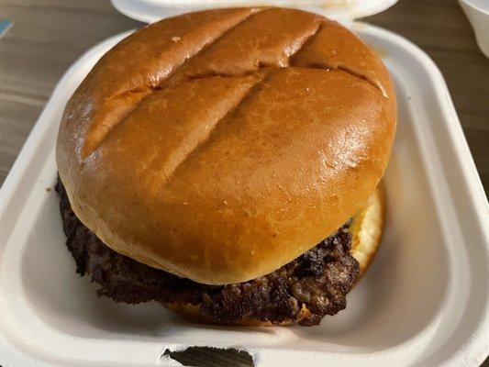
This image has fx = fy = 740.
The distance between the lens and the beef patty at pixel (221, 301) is 25.5 cm.
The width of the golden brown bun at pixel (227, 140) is 11.4 cm.
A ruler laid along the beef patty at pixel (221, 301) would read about 9.7 cm.
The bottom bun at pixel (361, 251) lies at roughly 29.0 cm from the camera.
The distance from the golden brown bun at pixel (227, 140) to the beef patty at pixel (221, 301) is 5.6 cm.
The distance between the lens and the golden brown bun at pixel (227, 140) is 24.2 cm.
